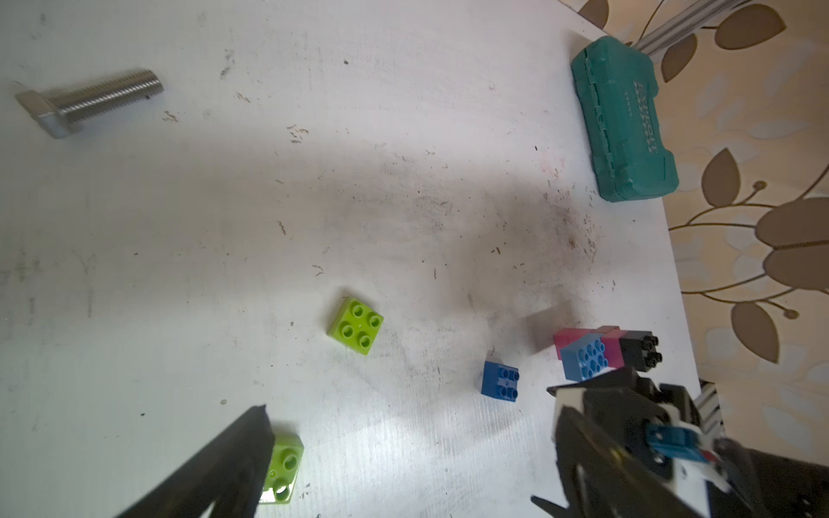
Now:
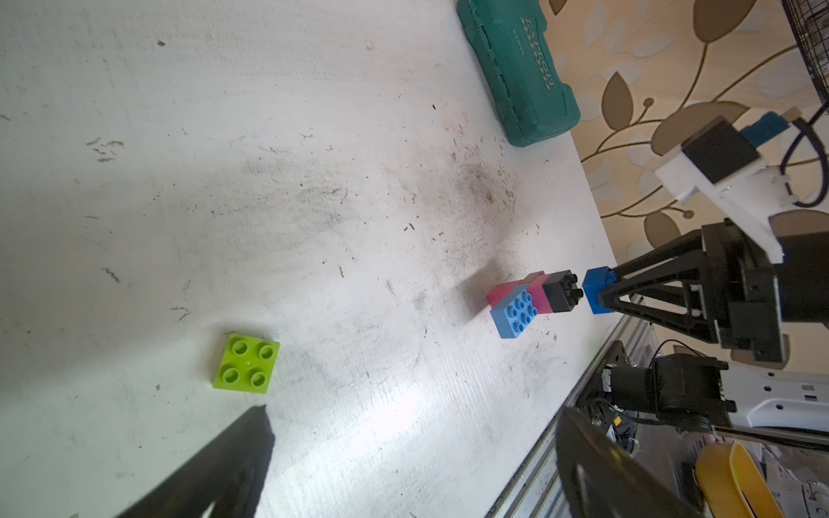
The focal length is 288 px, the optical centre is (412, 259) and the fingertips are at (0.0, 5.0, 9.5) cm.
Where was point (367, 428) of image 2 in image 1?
[429, 419]
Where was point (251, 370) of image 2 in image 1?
[361, 332]
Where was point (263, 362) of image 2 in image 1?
[370, 329]
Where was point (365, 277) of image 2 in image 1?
[452, 284]
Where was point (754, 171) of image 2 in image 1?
out of view
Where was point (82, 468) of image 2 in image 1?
[235, 366]
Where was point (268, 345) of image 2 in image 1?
[376, 315]
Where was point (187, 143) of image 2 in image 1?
[347, 140]
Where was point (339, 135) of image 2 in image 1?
[454, 157]
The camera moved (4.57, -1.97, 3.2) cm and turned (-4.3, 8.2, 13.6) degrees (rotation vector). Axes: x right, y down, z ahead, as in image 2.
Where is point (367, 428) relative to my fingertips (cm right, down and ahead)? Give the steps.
Same point in image 1: (429, 419)
Lens distortion: small
Corrected for the turn = (429, 419) rotated by (4.3, -8.2, -13.6) degrees = (421, 388)
Disparity in x = 421 - 367 = 54 px
Pixels from centre = 421 - 412 = 9 px
Depth = (focal length · move right - pixels from centre · move ahead) / disparity = (288 · 4.57 - 9 · 3.2) / 54 = (1316.16 - 28.8) / 54 = 1287.36 / 54 = 23.8 cm
Right of the camera ≈ -3.8 cm
Down from the camera ≈ 13.1 cm
From the fingertips = (right, down, depth) - fingertips = (-3.8, 13.1, 23.8) - (0.0, 5.0, 9.5) = (-3.8, 8.1, 14.3) cm
Between the fingers? no
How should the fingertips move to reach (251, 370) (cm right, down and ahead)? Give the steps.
Same point in image 1: (361, 332)
Lens distortion: small
Corrected for the turn = (361, 332) rotated by (4.3, -8.2, -13.6) degrees = (335, 326)
Disparity in x = 335 - 251 = 84 px
Pixels from centre = 335 - 412 = -77 px
Depth = (focal length · move right - pixels from centre · move ahead) / disparity = (288 · 4.57 - (-77) · 3.2) / 84 = (1316.16 - (-246.4)) / 84 = 1562.56 / 84 = 18.6 cm
Right of the camera ≈ -10.4 cm
Down from the camera ≈ 6.8 cm
From the fingertips = (right, down, depth) - fingertips = (-10.4, 6.8, 18.6) - (0.0, 5.0, 9.5) = (-10.4, 1.8, 9.1) cm
Between the fingers? no
